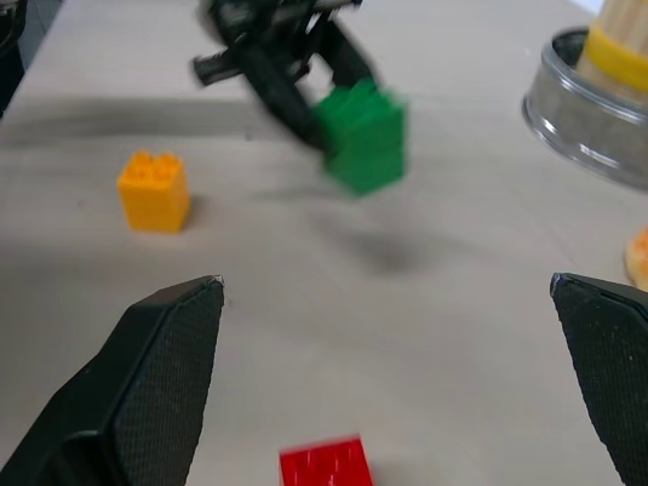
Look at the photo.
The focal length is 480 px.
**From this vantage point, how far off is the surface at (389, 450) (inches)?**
~7.9 inches

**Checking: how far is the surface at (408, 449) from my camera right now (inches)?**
~8.0 inches

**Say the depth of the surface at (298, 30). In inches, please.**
~10.4 inches

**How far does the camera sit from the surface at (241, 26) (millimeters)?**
~239 millimeters

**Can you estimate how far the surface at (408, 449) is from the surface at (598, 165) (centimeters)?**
~29.8 centimeters

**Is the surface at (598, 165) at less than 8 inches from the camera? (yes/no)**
no

